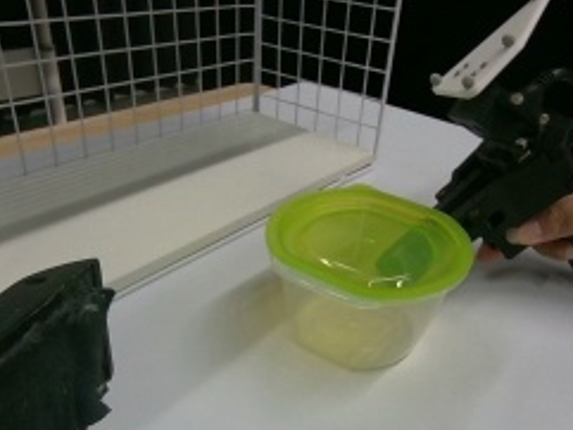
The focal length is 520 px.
Input: I'd like to know the width of the container at pixel (369, 253). Tell me briefly.
Output: 9.3 cm
Input: i need the depth for the container at pixel (369, 253)
Tell me briefly.
Output: Close to 30.2 cm.
